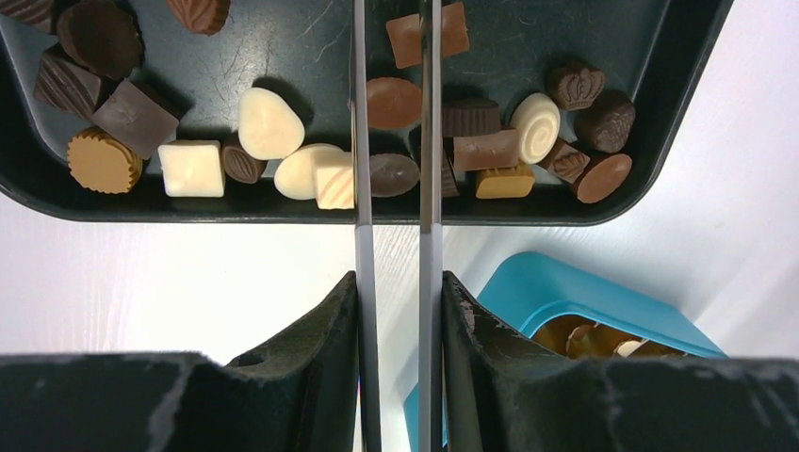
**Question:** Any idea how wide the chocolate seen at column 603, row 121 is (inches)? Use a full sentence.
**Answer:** Side to side, the width of the chocolate seen at column 603, row 121 is about 1.1 in.

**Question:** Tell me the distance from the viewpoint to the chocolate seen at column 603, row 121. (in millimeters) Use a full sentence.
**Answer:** The estimated depth of the chocolate seen at column 603, row 121 from the camera is 221 mm.

